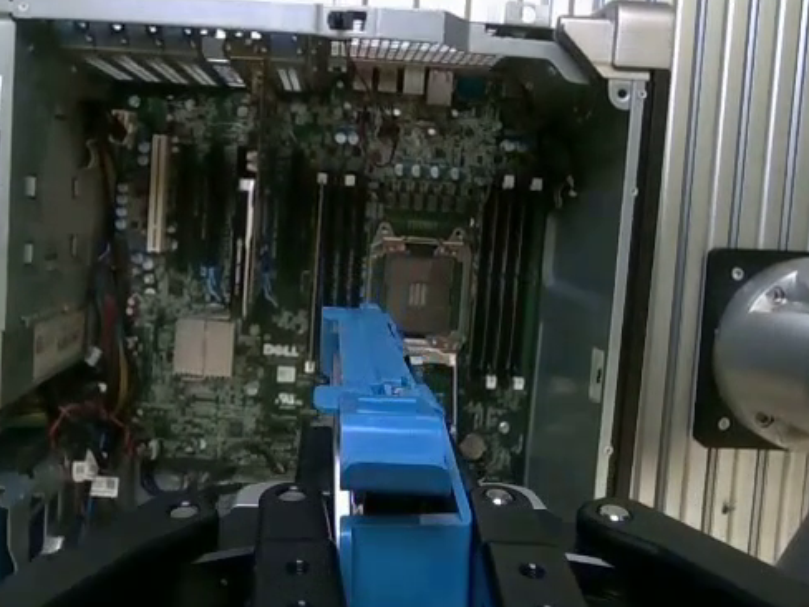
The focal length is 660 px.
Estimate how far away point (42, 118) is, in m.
0.382
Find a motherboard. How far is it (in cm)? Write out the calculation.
Pixel: (387, 203)
Endpoints: (126, 275), (538, 272)
Size in pixels = sqrt((538 - 126)^2 + (275 - 272)^2) = 412 px
Physical size: about 31.5 cm
Distance = focal length * physical size / size in pixels = 660 * 31.5 / 412 = 50.5 cm
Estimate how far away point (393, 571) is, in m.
0.109
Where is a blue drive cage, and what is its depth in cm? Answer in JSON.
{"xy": [406, 524], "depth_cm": 11.0}
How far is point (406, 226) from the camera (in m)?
0.500
